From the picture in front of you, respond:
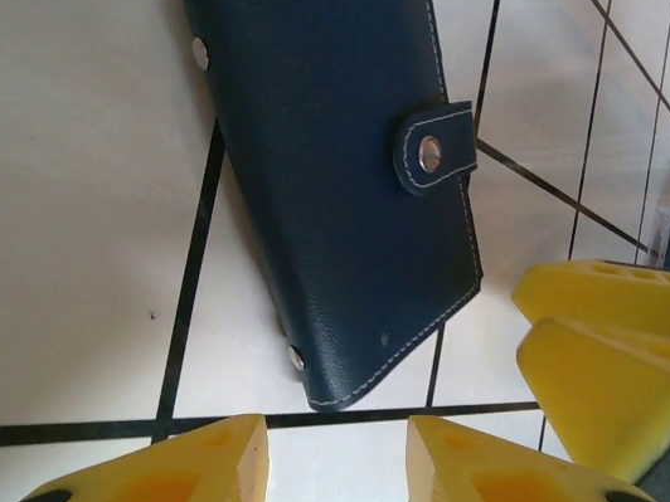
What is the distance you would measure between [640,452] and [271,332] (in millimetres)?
86

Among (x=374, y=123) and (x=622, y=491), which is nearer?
(x=622, y=491)

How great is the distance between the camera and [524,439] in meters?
0.230

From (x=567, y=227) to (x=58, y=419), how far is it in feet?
0.752

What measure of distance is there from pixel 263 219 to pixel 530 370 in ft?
0.252

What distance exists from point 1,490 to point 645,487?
126 mm

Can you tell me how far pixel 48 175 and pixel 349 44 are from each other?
7.2 cm

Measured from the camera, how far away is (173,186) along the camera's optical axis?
108 millimetres

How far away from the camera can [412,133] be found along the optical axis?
0.129m

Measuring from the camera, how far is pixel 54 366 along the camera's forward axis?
3.70 inches

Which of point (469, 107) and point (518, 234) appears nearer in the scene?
point (469, 107)

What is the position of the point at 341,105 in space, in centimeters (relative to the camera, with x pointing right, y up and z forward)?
(0.2, 3.4, 11.8)

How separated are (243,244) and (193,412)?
0.041m

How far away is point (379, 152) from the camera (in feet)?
0.419

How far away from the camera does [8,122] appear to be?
0.283 feet

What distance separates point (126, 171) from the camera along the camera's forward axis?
3.97 inches

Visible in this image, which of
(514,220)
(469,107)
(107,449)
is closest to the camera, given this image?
(107,449)

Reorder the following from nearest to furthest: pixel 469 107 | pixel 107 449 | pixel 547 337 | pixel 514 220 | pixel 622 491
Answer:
1. pixel 622 491
2. pixel 107 449
3. pixel 547 337
4. pixel 469 107
5. pixel 514 220

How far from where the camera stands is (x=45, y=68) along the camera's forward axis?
90 mm

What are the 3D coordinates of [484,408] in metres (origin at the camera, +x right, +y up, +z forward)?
(0.061, -0.064, 0.203)

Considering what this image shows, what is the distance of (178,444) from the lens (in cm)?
7.6

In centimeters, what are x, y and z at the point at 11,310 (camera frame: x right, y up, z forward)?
(-5.8, -1.1, 8.9)

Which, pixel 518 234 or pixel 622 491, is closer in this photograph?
pixel 622 491
